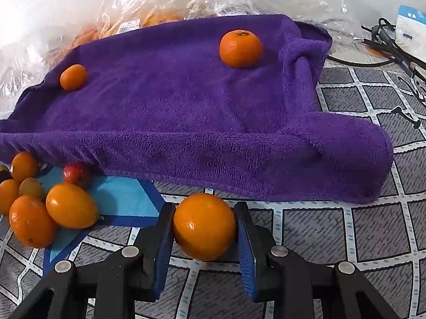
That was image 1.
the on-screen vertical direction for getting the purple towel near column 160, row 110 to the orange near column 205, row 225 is down
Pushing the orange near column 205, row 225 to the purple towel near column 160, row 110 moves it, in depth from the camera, farther
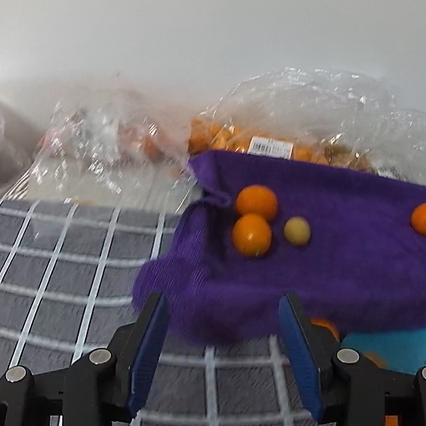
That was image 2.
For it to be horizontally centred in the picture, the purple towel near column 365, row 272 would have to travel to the left.
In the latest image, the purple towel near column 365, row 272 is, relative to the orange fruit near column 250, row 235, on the right.
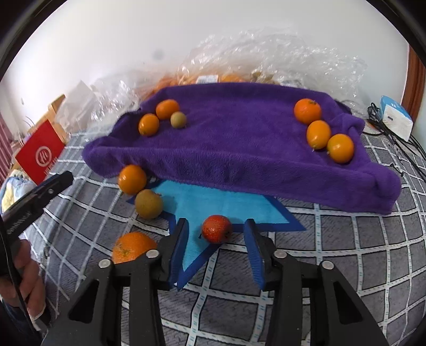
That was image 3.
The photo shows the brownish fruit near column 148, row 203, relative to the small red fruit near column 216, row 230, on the left.
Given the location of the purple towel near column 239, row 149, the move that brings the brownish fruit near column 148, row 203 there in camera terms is 8.5 cm right, 5.6 cm up and 5.0 cm forward.
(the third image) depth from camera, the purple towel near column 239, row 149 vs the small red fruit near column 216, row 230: farther
